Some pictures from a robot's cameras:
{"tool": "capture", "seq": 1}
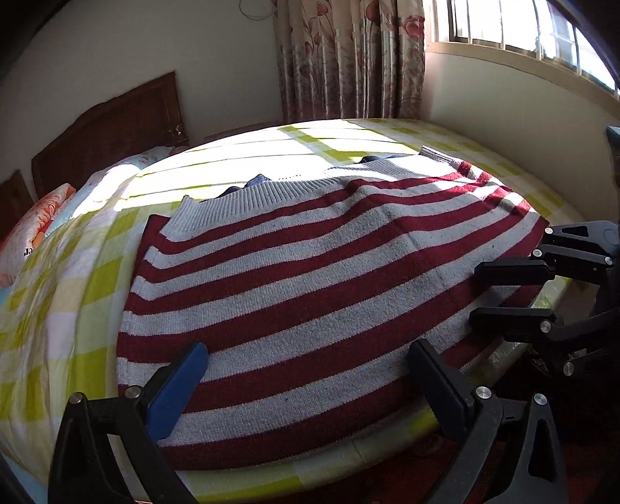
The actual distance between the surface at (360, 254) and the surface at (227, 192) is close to 6.5 inches.
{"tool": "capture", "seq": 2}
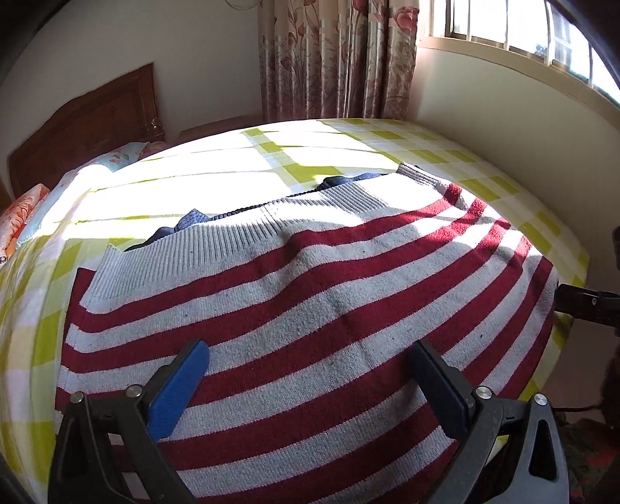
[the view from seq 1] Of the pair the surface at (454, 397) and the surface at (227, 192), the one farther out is the surface at (227, 192).
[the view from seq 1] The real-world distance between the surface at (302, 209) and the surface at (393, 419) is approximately 6.1 inches.
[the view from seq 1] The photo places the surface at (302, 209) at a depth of 7.2 inches.
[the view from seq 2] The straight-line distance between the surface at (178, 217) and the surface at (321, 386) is 8.1 inches.
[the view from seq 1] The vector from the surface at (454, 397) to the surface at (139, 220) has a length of 13.0 inches.
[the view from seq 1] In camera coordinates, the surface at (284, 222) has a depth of 6.7 inches.
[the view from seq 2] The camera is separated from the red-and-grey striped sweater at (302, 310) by 4.5 inches.
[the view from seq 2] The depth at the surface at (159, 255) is 6.0 inches.
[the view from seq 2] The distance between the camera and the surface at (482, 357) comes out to 4.0 inches.
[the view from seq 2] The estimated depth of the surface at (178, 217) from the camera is 8.2 inches.
